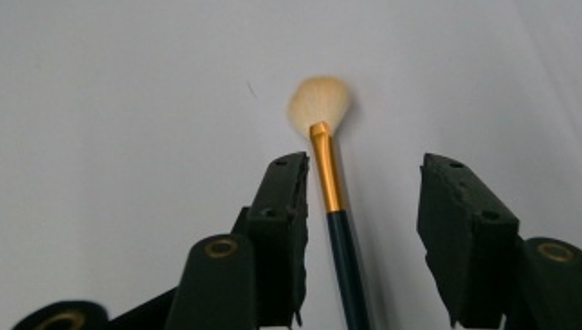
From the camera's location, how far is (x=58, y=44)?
19.1cm

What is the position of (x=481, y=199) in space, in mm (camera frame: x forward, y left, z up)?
(73, -37, -7)

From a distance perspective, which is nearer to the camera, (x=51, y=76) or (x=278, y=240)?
(x=278, y=240)

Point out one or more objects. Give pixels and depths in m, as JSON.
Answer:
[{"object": "handle", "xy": [346, 264], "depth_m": 0.134}]

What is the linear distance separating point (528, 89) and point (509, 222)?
0.349ft

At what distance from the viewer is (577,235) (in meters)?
0.128

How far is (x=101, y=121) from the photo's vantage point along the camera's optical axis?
0.572ft

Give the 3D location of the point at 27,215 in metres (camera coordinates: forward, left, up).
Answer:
(0.167, 0.105, -0.020)

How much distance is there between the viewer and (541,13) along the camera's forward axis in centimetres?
15.5

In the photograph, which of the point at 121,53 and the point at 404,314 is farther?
the point at 121,53

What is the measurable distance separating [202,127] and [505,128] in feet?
0.396

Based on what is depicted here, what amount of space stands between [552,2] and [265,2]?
12.5cm

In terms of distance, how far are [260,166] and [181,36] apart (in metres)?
0.074

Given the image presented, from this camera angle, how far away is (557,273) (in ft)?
0.190

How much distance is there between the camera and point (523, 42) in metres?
0.152

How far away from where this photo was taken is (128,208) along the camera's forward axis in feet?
0.526

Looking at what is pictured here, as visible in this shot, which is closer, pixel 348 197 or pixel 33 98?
pixel 348 197

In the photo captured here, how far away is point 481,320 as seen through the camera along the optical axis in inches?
2.73
